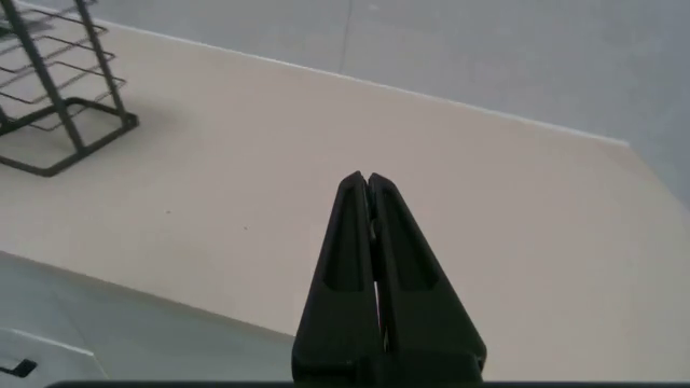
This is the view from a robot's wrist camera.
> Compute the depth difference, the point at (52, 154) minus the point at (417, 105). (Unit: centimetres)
about -23.3 cm
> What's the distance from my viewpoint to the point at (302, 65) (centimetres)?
about 78.5 cm
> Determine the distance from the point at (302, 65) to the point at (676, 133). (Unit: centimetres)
about 81.8 cm
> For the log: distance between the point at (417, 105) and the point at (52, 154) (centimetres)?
about 54.5 cm
